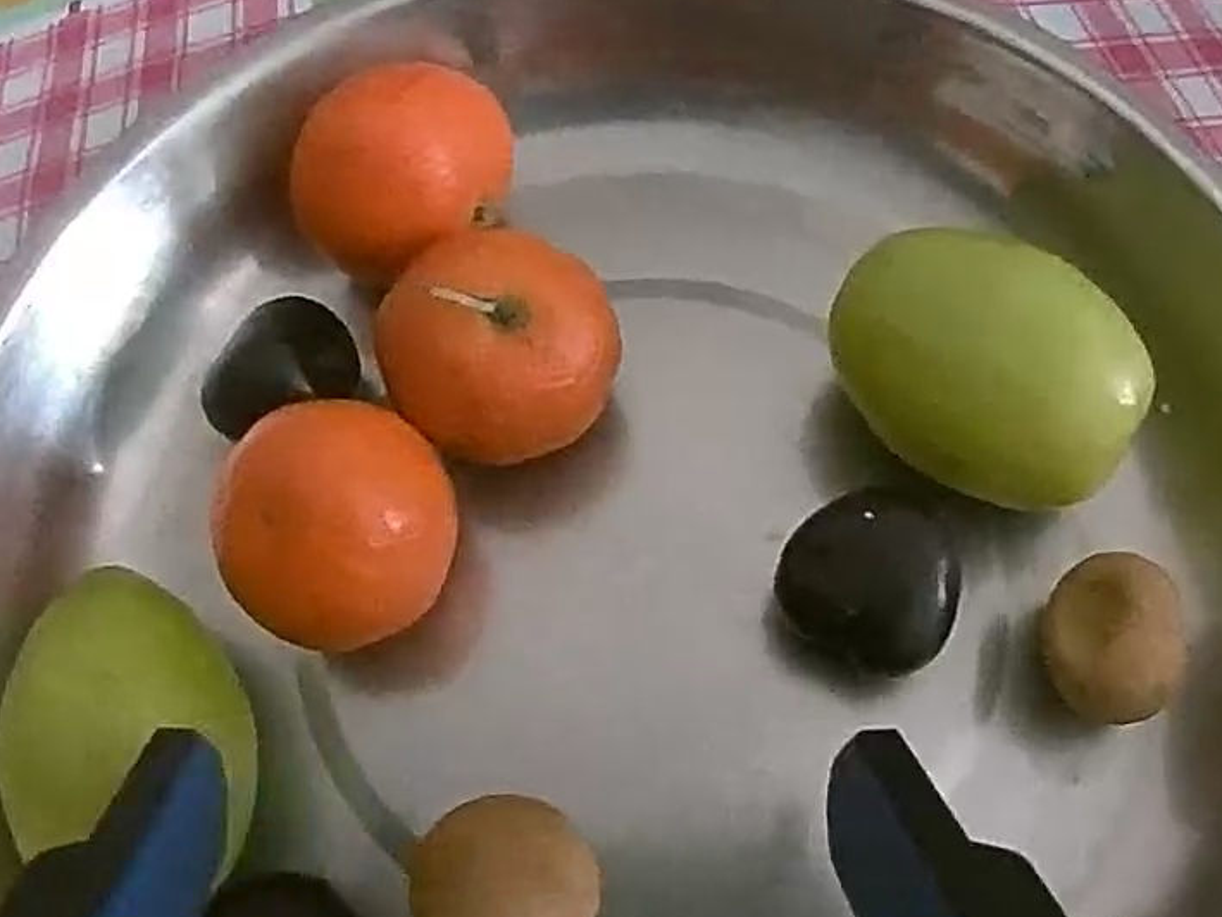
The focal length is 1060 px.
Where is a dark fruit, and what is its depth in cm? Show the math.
Position in the image: (872, 576)
Edge pixels: (833, 656), (911, 499)
Apparent size = sqrt((911 - 833)^2 + (656 - 499)^2) = 175 px
Actual size: about 2.5 cm
Depth = focal length * actual size / apparent size = 1060 * 2.5 / 175 = 15.1 cm
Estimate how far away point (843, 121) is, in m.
0.185
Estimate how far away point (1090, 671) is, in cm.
13.1
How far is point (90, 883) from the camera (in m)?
0.081
